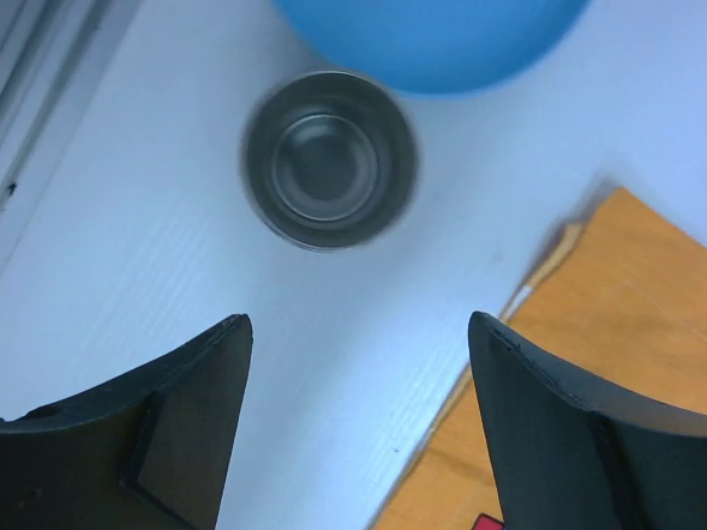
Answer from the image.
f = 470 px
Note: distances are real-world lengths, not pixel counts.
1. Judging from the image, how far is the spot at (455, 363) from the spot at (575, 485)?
23.6 cm
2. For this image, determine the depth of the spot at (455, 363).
30.7 cm
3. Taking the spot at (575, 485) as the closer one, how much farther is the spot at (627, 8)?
20.6 cm
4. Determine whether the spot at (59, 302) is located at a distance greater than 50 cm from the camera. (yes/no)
no
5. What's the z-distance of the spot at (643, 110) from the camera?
29.2 cm
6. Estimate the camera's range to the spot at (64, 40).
25.7 cm
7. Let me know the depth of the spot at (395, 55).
26.9 cm
